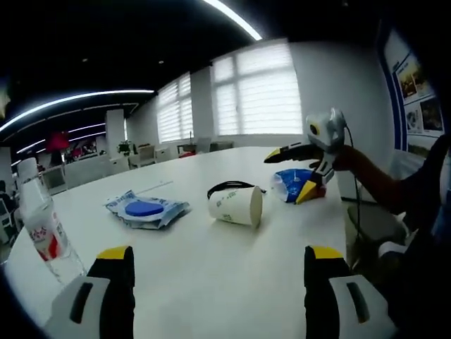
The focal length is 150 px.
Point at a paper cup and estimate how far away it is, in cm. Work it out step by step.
Location: (237, 205)
Edges: (235, 188), (235, 222)
Size in pixels = 222 - 188 = 34 px
Physical size: about 5.8 cm
Distance = focal length * physical size / size in pixels = 150 * 5.8 / 34 = 25.6 cm
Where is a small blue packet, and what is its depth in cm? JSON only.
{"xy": [149, 213], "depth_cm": 28.5}
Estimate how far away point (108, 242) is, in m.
0.197
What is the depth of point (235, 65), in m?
2.339
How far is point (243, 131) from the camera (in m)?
2.657
